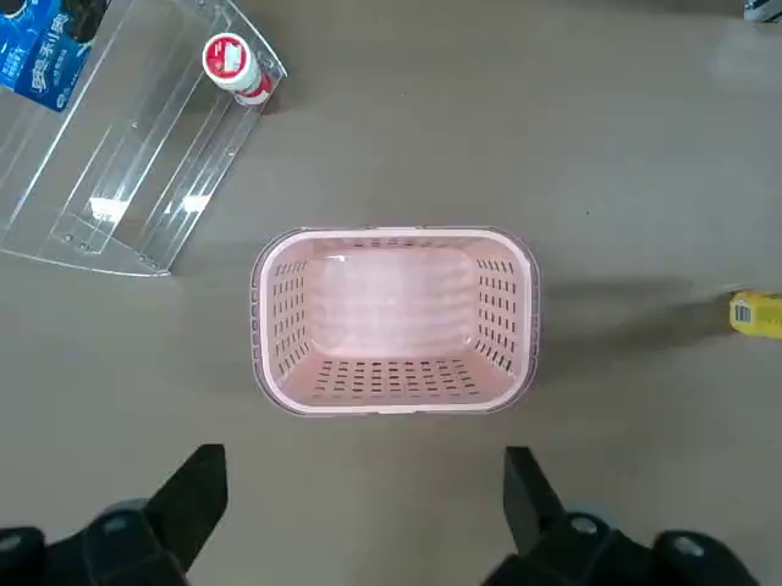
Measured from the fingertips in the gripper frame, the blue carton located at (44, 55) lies 28 cm left, 22 cm up and 26 cm forward.
